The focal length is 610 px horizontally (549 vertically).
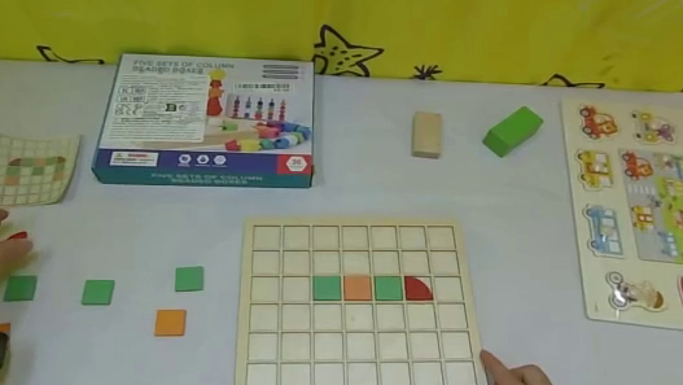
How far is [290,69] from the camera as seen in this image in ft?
2.27

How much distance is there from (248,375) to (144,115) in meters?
0.31

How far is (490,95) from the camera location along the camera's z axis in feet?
2.42

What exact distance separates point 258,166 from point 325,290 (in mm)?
154

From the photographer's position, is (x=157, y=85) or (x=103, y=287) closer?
(x=103, y=287)

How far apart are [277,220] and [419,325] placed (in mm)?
179

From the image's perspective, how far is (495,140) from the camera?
681 millimetres

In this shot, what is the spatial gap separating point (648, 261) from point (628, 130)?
0.18m

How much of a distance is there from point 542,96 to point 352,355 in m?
0.41

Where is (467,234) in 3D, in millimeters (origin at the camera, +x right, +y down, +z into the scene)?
(129, 47, 633)

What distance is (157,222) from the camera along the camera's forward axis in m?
0.61

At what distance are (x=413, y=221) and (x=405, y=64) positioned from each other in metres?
0.21

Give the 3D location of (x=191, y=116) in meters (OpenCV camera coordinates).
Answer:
(-0.160, -0.090, 0.644)

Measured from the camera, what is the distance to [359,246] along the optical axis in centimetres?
61.7

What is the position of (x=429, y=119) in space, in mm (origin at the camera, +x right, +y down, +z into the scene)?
(101, -94, 702)

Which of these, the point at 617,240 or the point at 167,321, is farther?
the point at 617,240

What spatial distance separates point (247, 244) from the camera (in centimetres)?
61.0

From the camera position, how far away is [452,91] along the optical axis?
0.73m

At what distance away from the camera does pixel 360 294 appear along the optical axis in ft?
1.95

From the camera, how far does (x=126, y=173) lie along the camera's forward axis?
61.5 cm
